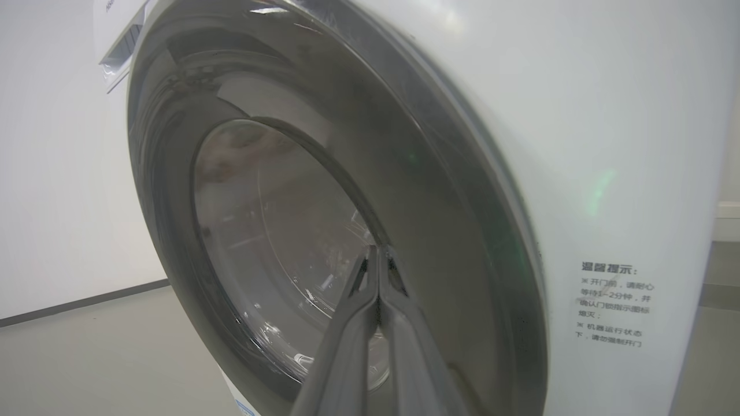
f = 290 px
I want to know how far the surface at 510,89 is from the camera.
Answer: 14.7 centimetres
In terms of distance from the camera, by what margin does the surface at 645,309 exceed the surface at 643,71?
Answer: 3.3 centimetres
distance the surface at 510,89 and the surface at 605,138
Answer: 5.1 centimetres
